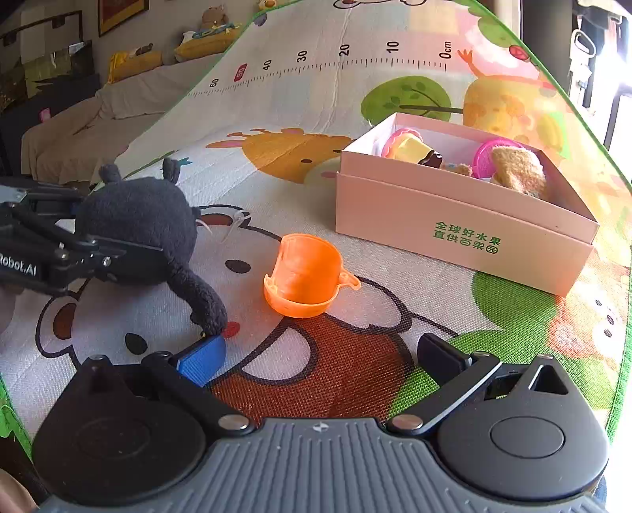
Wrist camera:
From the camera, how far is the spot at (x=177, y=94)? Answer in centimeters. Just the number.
124.1
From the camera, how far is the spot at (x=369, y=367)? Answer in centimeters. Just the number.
14.4
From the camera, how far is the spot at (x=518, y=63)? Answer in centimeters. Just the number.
35.6
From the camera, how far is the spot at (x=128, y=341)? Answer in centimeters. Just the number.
15.1
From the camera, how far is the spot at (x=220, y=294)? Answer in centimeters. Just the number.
18.5
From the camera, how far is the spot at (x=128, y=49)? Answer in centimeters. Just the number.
131.9
